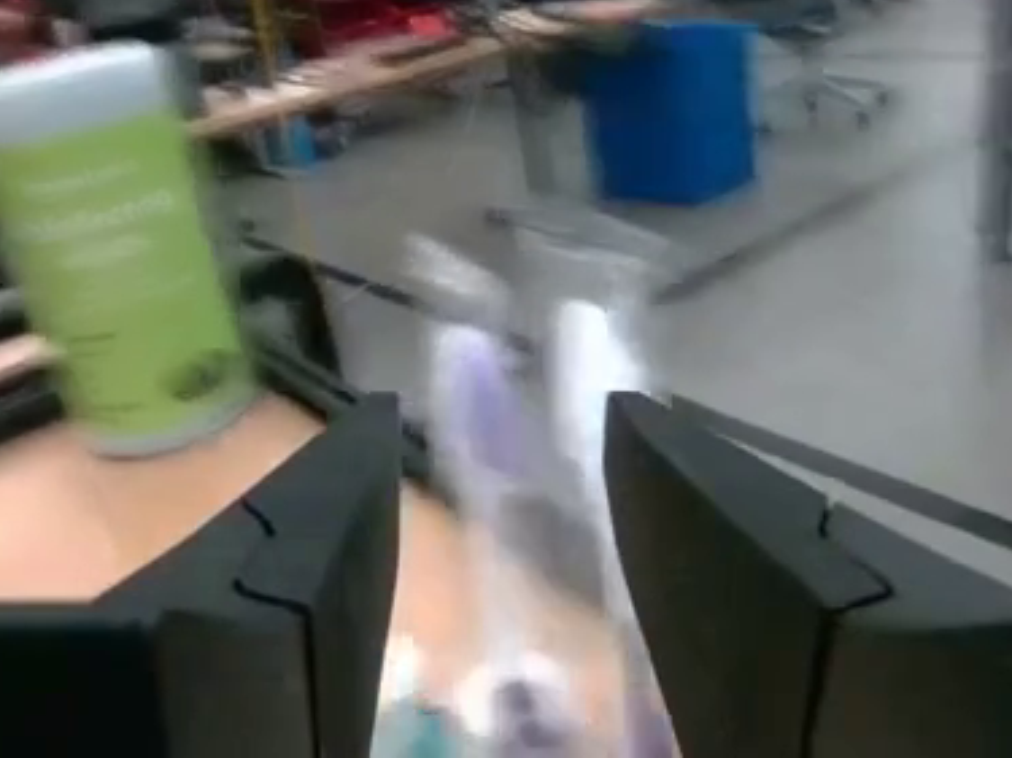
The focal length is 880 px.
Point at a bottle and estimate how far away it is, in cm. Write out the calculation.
Position in the image: (68, 122)
Endpoints: (54, 58), (176, 447)
Size in pixels = √((176 - 54)² + (447 - 58)²) = 408 px
Physical size ≈ 21.2 cm
Depth = focal length · physical size / size in pixels = 880 · 21.2 / 408 = 45.7 cm
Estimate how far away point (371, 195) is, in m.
4.10
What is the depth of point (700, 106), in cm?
311.9
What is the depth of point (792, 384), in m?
1.99
